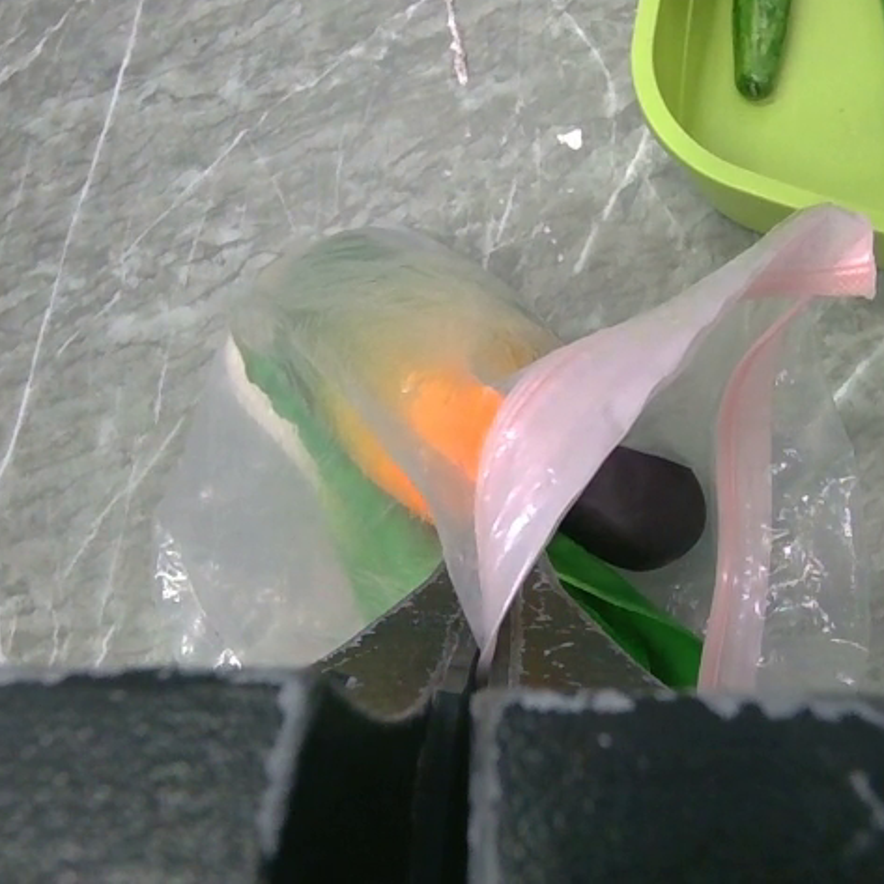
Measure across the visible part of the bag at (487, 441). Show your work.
Real size ≈ 30.0 cm
Edge pixels: (189, 435), (849, 449)
Apparent size = √((849 − 189)² + (449 − 435)²) = 660 px
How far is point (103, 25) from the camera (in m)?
0.451
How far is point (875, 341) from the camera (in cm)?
34.6
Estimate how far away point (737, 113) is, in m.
0.373
